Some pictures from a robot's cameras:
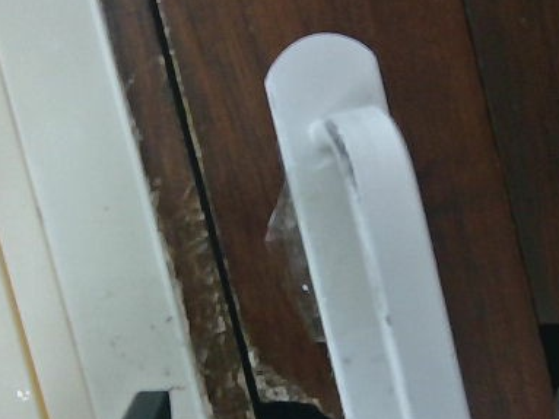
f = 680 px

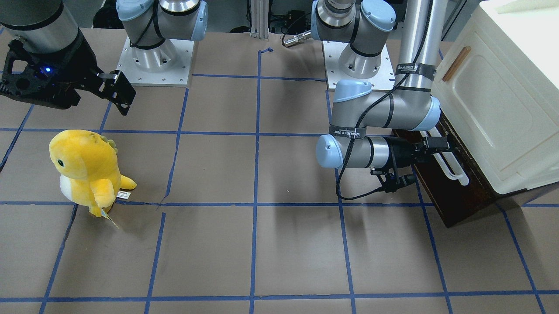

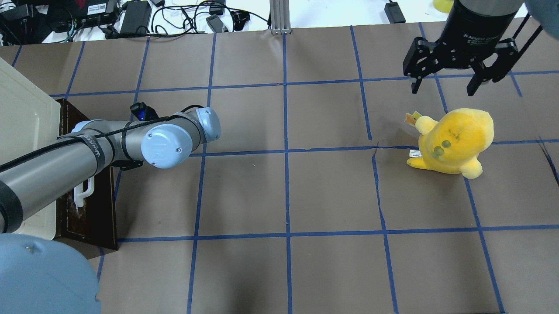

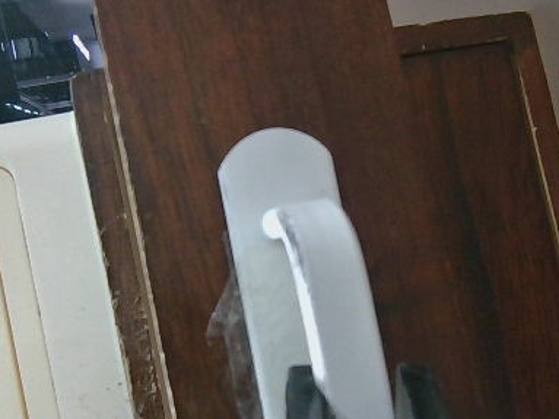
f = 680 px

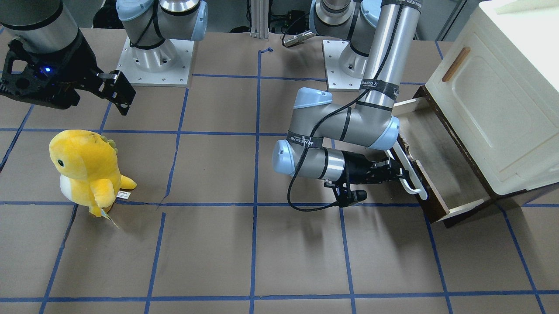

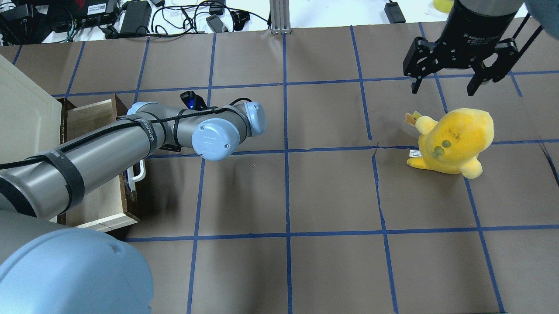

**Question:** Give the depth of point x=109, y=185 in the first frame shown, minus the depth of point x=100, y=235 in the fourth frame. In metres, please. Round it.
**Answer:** -0.10 m.

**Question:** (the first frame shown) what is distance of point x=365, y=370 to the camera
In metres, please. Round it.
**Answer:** 0.17 m.

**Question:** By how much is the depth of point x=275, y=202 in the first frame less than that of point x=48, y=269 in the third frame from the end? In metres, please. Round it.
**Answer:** 0.10 m.

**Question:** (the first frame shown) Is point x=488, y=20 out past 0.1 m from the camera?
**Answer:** Yep.

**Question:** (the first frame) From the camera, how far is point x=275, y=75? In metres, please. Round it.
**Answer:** 0.17 m.

